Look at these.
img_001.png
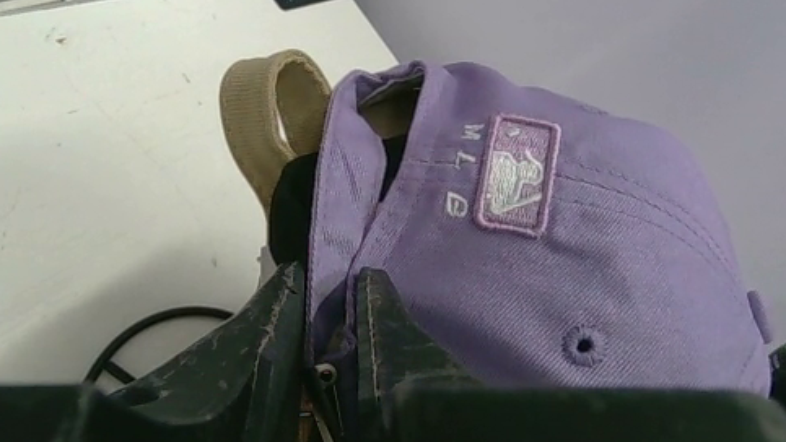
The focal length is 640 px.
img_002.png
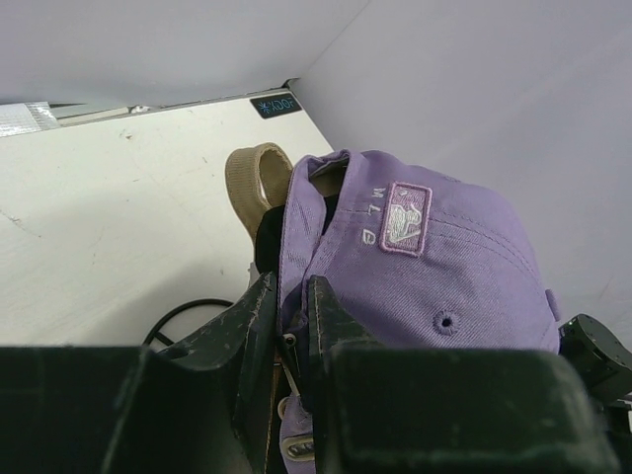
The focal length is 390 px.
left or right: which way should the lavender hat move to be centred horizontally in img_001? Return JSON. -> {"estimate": "left"}
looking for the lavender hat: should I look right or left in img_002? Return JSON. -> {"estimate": "right"}
